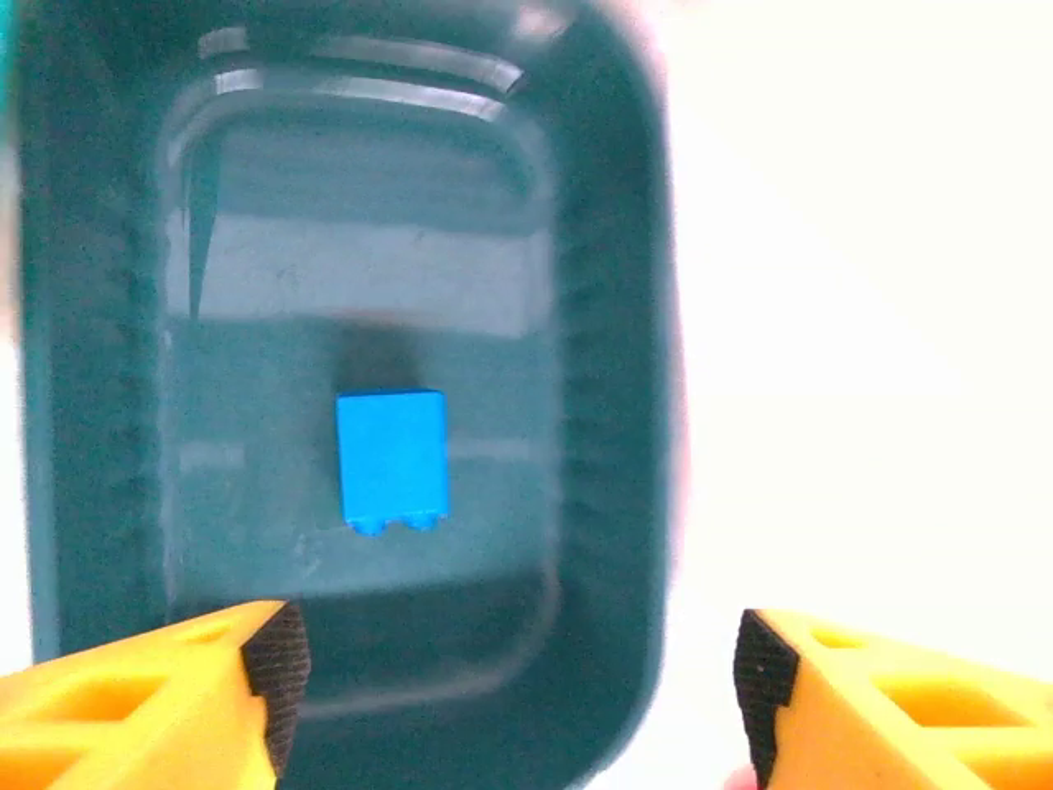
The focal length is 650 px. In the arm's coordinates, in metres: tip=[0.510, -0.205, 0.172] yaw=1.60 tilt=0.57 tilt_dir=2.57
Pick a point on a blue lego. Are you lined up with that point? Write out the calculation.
Blue lego: at (389, 432)
Where the gripper would land: (396, 516)
Offset right in the picture ≈ -0.003 m
Offset up in the picture ≈ 0.025 m
Picture right, in the arm's axes = (cos(yaw), sin(yaw)) = (cos(1.60), sin(1.60)) = (-0.029, 1.000)
Picture up, in the arm's axes = (-sin(yaw), cos(yaw)) = (-1.000, -0.029)
Move = offset right * picture right + offset up * picture up = -0.003 * (-0.029, 1.000) + 0.025 * (-1.000, -0.029) = (-0.025, -0.004) m
Goal = tip + move = (0.510, -0.205) + (-0.025, -0.004) = (0.485, -0.209) m
Length of the move = sqrt((-0.025)^2 + (-0.004)^2) = 0.025 m
Lined up (within 0.02 m)? 0.025 >= 0.02, so no
